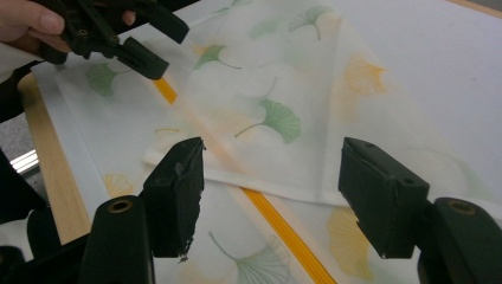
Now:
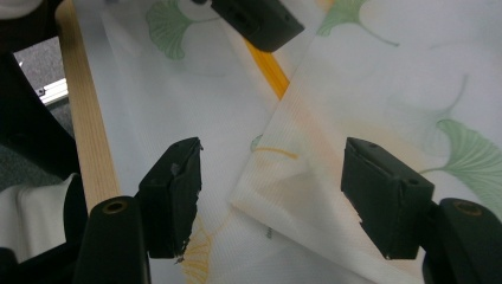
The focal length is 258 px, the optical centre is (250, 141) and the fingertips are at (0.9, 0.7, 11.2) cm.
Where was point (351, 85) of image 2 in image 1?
[213, 92]
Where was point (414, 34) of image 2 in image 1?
[250, 62]
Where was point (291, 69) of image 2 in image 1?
[178, 88]
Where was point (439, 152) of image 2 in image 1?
[260, 116]
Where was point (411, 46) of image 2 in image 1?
[248, 68]
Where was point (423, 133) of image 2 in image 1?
[252, 108]
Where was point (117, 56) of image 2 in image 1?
[68, 101]
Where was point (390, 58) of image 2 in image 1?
[236, 75]
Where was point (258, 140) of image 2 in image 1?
[158, 127]
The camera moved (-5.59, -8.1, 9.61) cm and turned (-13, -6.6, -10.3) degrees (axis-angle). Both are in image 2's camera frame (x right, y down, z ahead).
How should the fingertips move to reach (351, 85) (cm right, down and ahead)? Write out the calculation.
In image 1: (213, 92)
Lens distortion: small
With the camera's turn undone = (213, 92) rotated by (13, 6.6, 10.3) degrees = (257, 25)
Parallax in x = 257 - 351 = -94 px
Pixels from centre = 257 - 250 = 7 px
Depth = (focal length * move right - pixels from centre * move ahead) / parallax = (258 * (-5.59) - 7 * 9.61) / (-94) = (-1442.22 - 67.27) / (-94) = -1509.49 / (-94) = 16.1 cm
Right of the camera = (x - centre x) * depth / focal length = (351 - 250) * 16.1 / 258 = 6.3 cm
Down from the camera = (y - centre y) * depth / focal length = (85 - 141) * 16.1 / 258 = -3.5 cm
Offset = (right, down, depth) - fingertips = (6.3, -3.5, 16.1) - (0.9, 0.7, 11.2) = (5.4, -4.2, 4.9) cm
Would closing now pinch that exact spot? no
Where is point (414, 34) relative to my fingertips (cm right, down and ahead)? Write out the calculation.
In image 1: (250, 62)
Lens distortion: small
With the camera's turn undone = (250, 62) rotated by (13, 6.6, 10.3) degrees = (303, -5)
Parallax in x = 303 - 414 = -111 px
Pixels from centre = 303 - 250 = 53 px
Depth = (focal length * move right - pixels from centre * move ahead) / parallax = (258 * (-5.59) - 53 * 9.61) / (-111) = (-1442.22 - 509.33) / (-111) = -1951.55 / (-111) = 17.6 cm
Right of the camera ≈ 11.3 cm
Down from the camera ≈ -7.4 cm
Offset = (right, down, depth) - fingertips = (11.3, -7.4, 17.6) - (0.9, 0.7, 11.2) = (10.4, -8.1, 6.4) cm
Would closing now pinch that exact spot? no
